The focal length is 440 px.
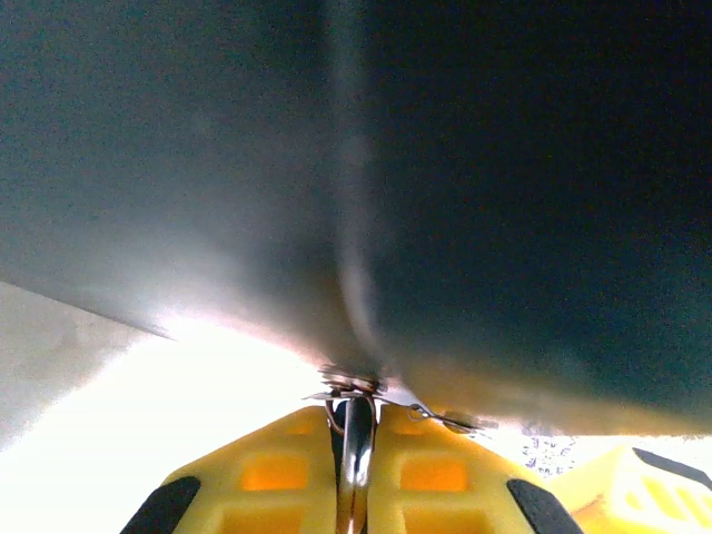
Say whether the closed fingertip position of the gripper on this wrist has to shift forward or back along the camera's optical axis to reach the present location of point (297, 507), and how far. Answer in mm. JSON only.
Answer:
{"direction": "back", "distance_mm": 36}

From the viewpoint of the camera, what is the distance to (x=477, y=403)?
75 millimetres

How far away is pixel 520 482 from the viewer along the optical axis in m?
0.062

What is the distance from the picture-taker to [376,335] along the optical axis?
6.0cm

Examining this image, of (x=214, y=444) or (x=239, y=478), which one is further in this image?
(x=214, y=444)

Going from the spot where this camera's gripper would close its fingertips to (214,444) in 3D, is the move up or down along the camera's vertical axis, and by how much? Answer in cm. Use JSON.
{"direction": "down", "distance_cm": 2.3}

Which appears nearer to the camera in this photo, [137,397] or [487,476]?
[487,476]

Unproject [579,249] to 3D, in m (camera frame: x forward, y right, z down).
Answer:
(0.039, 0.021, -0.002)

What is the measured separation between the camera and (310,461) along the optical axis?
0.069 meters

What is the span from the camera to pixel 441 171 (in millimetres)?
36

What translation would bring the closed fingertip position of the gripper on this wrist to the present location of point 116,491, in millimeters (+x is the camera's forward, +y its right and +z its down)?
(11, -57, 19)

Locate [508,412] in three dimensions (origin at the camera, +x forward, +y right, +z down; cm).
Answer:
(7.5, 2.8, 2.4)

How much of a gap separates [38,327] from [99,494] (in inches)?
1.85

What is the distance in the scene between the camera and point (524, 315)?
4.8cm

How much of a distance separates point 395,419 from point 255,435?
0.087 ft

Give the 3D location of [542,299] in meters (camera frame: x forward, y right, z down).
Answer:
(0.045, 0.020, 0.003)

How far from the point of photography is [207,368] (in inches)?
5.16

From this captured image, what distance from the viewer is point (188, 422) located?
0.127 meters

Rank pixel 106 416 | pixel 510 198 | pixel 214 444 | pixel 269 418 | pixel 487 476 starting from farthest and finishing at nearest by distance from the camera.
pixel 269 418, pixel 214 444, pixel 106 416, pixel 487 476, pixel 510 198

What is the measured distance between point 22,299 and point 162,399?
0.050 m

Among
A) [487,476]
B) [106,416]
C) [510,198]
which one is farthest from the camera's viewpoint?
[106,416]

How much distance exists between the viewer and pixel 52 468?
3.39 inches

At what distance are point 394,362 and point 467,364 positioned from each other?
1.1cm

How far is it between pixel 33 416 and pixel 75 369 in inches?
0.41

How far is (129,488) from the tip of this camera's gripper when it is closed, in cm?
6.2
